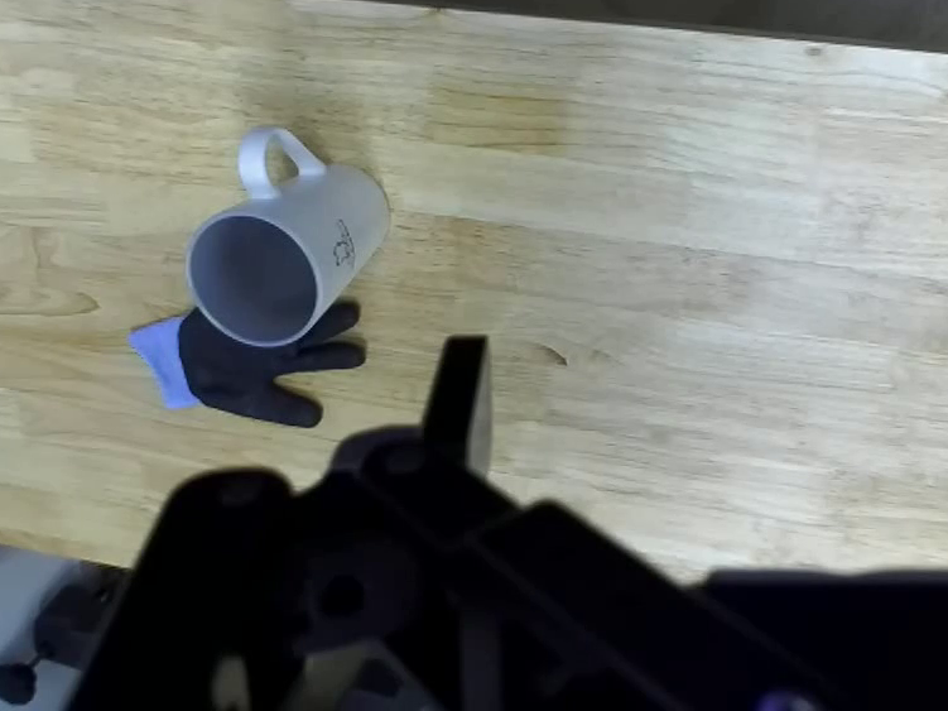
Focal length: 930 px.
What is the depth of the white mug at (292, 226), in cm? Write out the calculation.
Physical span: about 12.5 cm
Endpoints: (233, 338), (325, 165)
Apparent span = sqrt((325 - 233)^2 + (338 - 165)^2) = 196 px
Distance = focal length * physical span / apparent span = 930 * 12.5 / 196 = 59.3 cm
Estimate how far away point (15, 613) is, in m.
1.662
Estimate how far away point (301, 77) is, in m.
0.615
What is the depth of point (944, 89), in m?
0.538
